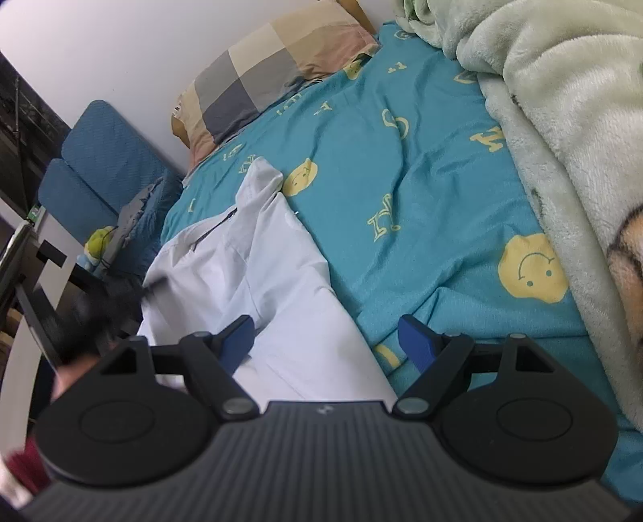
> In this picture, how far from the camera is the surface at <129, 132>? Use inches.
Approx. 41.3 inches.
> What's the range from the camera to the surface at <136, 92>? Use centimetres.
Approx. 96.4 centimetres.
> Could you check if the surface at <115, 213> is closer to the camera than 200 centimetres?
Yes.
